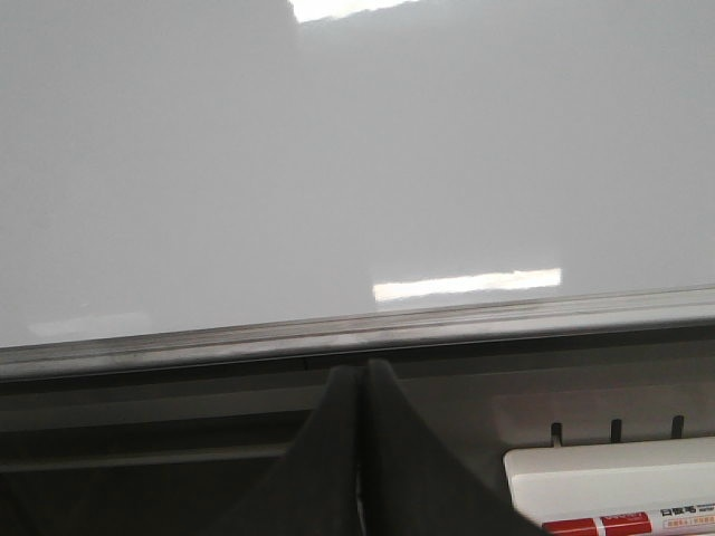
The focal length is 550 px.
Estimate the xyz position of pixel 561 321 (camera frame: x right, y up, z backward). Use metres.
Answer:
(0.109, -0.035, -0.300)

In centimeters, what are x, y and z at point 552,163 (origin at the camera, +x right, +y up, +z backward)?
(10.4, 5.1, -30.1)

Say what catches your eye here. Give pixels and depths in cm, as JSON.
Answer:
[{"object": "whiteboard", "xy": [336, 146], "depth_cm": 31.9}, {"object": "white box", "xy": [615, 486], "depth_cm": 36.6}]

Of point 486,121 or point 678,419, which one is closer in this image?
point 486,121

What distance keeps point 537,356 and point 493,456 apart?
0.352 feet

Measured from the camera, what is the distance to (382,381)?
10.2 centimetres

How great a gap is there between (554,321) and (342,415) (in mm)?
237

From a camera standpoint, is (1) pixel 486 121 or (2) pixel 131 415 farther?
(2) pixel 131 415

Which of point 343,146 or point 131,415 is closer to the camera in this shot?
point 343,146

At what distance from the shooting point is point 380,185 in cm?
31.7

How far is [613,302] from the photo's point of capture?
300 millimetres

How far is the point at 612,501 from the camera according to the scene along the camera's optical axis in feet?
1.171

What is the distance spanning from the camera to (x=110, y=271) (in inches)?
13.74

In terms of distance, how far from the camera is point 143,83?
332 mm

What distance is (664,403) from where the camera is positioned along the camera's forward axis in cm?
36.5

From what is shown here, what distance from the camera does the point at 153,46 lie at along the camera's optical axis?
323 mm

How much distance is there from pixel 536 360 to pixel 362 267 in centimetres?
11.9

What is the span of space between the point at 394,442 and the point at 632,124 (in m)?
0.271
